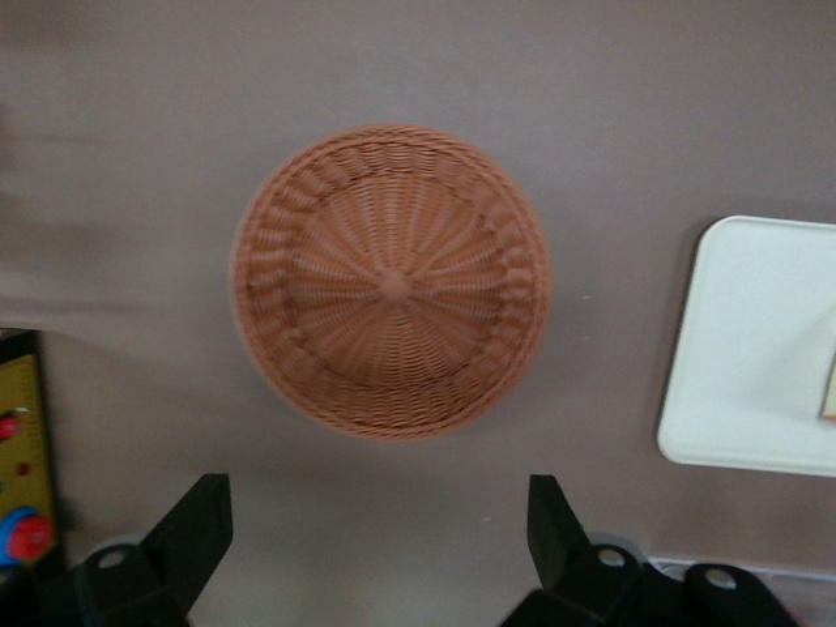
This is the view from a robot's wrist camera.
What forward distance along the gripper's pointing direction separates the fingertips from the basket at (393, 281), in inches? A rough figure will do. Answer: 14 inches forward.
